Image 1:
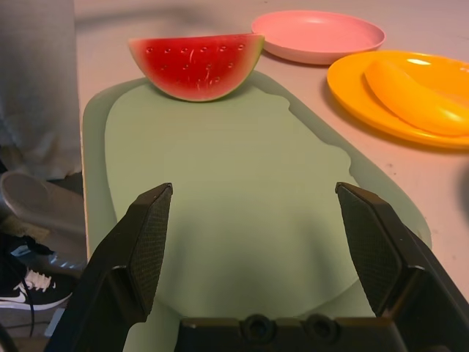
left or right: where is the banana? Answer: Right
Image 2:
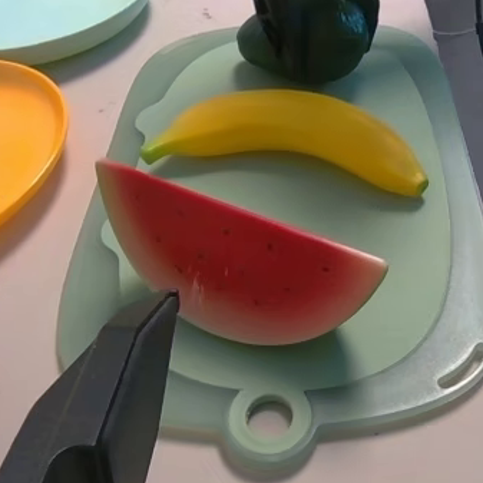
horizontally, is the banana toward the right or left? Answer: Right
